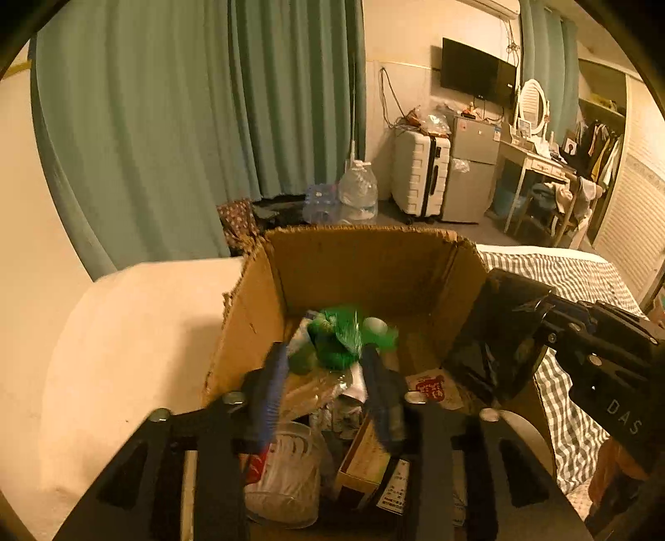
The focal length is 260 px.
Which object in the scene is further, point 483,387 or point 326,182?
point 326,182

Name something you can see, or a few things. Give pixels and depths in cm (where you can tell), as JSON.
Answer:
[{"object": "cardboard box", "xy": [366, 266], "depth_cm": 26.4}, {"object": "blurred green packet", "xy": [337, 337]}]

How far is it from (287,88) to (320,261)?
5.754 feet

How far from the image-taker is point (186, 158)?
84.6 centimetres

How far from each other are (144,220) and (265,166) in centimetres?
130.2

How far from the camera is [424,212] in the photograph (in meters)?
1.599

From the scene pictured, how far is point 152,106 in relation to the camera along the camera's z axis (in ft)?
1.831

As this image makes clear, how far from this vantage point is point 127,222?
581 millimetres

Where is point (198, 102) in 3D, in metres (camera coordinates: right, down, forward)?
(-0.613, -0.916, 0.929)

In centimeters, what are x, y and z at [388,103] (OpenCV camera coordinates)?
(47.1, -127.8, 143.0)

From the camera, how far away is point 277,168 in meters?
1.803

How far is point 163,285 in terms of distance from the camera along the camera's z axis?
1.326 ft

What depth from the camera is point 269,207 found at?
183.3 centimetres

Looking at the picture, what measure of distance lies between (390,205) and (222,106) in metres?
1.391

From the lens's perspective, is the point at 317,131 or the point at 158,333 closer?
the point at 158,333

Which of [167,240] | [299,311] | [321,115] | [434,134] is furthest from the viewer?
[321,115]

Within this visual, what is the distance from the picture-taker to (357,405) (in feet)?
0.814

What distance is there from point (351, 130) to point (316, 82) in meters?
0.447
